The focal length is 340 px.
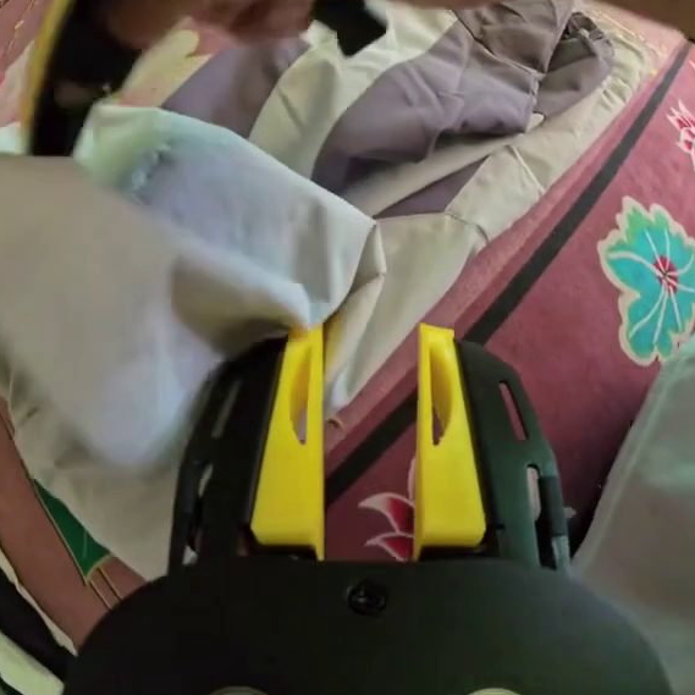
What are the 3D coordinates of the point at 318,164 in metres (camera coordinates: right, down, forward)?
(-0.021, -0.121, 0.209)

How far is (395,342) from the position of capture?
236mm

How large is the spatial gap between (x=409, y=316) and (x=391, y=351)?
0.03 metres

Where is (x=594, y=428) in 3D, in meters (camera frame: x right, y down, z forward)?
(0.214, 0.073, 0.248)

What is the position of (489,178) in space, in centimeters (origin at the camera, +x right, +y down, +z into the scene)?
(10.9, -13.1, 23.2)

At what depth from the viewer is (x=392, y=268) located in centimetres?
21.9

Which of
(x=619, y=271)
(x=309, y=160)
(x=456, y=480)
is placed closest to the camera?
(x=456, y=480)

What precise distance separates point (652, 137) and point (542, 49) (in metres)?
0.23

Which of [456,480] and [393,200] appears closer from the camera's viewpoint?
[456,480]

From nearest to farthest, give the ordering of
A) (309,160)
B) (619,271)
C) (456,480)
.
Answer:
(456,480) → (309,160) → (619,271)

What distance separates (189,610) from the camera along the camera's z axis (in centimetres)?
4.5

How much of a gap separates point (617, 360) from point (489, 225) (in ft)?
0.58

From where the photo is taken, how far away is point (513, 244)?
265 mm

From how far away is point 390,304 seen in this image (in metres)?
0.22

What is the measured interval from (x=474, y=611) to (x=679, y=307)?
414 millimetres

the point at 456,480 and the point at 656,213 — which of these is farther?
the point at 656,213

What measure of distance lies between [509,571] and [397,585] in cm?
2.0

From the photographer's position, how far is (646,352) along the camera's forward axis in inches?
10.09

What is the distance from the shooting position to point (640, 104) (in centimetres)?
28.9

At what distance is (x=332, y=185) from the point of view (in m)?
0.21

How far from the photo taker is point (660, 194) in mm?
277

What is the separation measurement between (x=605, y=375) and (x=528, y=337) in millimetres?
89
